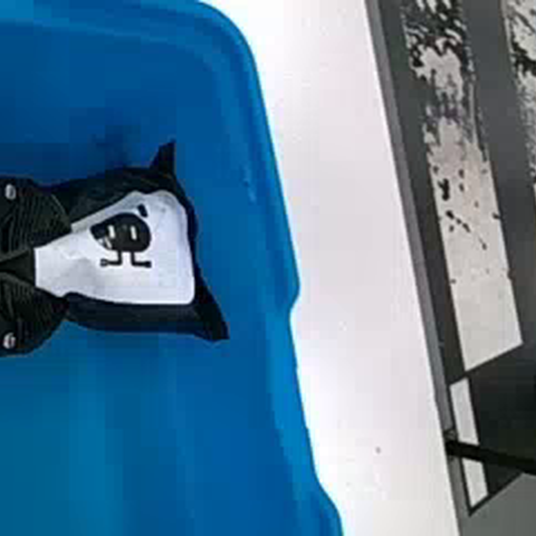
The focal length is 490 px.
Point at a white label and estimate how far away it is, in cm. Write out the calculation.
Position in the image: (121, 262)
Opposite edges: (115, 204), (115, 302)
Apparent span = 302 − 204 = 98 px
True span ≈ 4.1 cm
Depth = focal length × true span ÷ apparent span = 490 × 4.1 ÷ 98 = 20.5 cm
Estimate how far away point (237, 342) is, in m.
0.203
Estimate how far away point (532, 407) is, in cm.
188.8
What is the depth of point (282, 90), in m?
0.301
